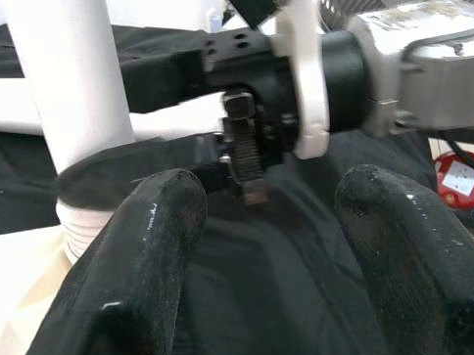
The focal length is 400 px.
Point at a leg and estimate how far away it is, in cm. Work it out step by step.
Pixel: (61, 56)
Edge pixels: (17, 51), (109, 22)
Size in pixels = sqrt((109 - 17)^2 + (51 - 22)^2) = 96 px
Physical size ≈ 3.8 cm
Distance from the camera = focal length * physical size / size in pixels = 400 * 3.8 / 96 = 15.8 cm
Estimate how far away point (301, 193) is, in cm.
26.9
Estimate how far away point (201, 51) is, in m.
0.178
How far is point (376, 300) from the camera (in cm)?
8.3
